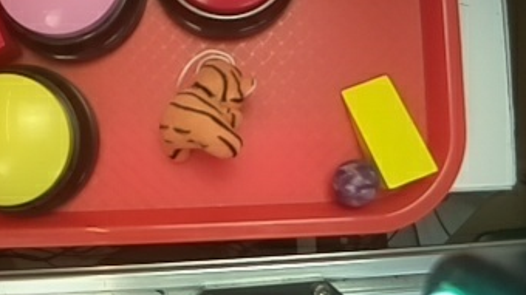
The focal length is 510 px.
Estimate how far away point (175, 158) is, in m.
0.292
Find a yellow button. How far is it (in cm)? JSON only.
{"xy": [6, 138], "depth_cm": 25.7}
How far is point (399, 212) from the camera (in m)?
0.287
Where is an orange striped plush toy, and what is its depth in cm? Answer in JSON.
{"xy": [206, 119], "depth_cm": 25.7}
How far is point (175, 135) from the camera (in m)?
0.262
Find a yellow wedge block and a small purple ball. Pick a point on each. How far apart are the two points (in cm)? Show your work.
Yellow wedge block: at (389, 132), depth ≈ 29.0 cm
Small purple ball: at (358, 183), depth ≈ 28.0 cm
Gap in the image plane ≈ 3.5 cm
Depth gap = 29.0 - 28.0 = 1.0 cm
Distance = √(gap in the image plane² + depth gap²) = √(3.5² + 1.0²) = 3.6 cm
